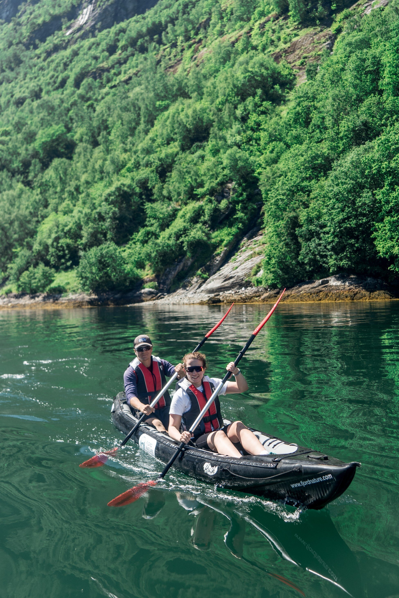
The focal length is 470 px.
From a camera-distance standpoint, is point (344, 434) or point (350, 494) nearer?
point (350, 494)

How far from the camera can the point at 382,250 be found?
28.7 m

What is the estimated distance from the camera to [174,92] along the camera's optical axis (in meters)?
71.4

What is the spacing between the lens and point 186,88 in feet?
232

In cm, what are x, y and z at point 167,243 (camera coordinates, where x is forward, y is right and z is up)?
(4775, -328, 578)

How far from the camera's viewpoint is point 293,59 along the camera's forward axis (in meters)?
60.5

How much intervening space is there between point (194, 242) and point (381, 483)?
41.0 meters

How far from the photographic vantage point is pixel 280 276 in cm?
3591

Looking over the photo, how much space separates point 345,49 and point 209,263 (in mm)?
24125

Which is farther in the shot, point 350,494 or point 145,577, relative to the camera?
point 350,494

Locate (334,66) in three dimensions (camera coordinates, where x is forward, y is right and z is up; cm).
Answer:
(4171, 1237, 2135)

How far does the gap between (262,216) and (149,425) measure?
39190mm

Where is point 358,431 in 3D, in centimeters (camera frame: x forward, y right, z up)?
(807, 270, -224)

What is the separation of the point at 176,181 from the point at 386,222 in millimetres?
29936

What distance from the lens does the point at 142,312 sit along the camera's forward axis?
38266 mm

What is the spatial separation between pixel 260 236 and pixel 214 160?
12.0 m

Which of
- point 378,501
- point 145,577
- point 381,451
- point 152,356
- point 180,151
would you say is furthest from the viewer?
point 180,151

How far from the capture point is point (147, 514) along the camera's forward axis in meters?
6.06

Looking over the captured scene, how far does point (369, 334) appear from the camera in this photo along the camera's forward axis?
17.1 m

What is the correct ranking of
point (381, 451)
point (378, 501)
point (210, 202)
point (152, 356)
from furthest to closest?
point (210, 202)
point (152, 356)
point (381, 451)
point (378, 501)

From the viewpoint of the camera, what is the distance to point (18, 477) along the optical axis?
743 cm

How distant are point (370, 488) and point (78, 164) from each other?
73.3 metres

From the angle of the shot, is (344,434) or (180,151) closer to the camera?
(344,434)
